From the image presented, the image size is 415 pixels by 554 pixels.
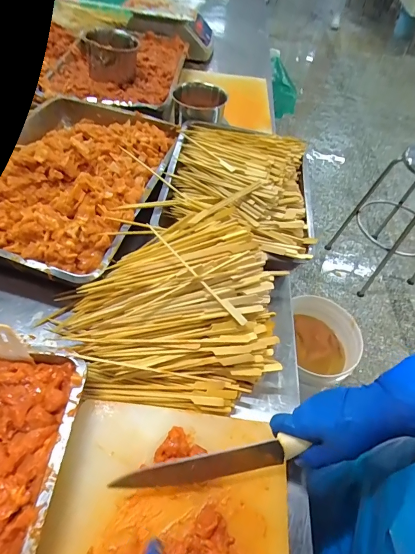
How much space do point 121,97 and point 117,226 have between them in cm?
49.4

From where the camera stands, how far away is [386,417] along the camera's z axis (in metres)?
0.336

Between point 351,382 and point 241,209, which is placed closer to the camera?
point 241,209

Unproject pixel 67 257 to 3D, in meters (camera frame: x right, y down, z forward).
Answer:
(-0.210, -0.030, 0.505)

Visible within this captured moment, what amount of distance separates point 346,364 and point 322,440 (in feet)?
3.217

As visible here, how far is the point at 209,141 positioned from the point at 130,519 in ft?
2.190

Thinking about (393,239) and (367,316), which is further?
(393,239)

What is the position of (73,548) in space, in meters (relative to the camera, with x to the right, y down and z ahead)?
(-0.143, 0.289, 0.357)

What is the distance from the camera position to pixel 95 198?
55.4cm

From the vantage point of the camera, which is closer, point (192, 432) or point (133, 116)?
point (192, 432)

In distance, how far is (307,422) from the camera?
0.373 m

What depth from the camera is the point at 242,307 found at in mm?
464

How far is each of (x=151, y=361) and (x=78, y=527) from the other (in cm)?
19.5

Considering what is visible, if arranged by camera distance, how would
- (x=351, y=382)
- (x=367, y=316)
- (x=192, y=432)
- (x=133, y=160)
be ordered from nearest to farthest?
(x=192, y=432) < (x=133, y=160) < (x=351, y=382) < (x=367, y=316)

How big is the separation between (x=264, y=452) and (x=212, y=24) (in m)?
2.420

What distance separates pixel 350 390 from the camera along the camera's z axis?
0.378 metres

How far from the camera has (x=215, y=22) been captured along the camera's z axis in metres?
2.049

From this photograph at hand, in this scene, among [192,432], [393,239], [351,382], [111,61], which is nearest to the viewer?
[192,432]

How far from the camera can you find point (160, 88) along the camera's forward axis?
0.980 metres

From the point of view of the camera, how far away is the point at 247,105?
3.551 ft

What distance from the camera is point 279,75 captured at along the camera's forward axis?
2384 millimetres

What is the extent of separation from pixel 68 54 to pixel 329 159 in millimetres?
2079

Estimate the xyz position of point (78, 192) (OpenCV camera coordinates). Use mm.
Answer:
(-210, -137, 545)
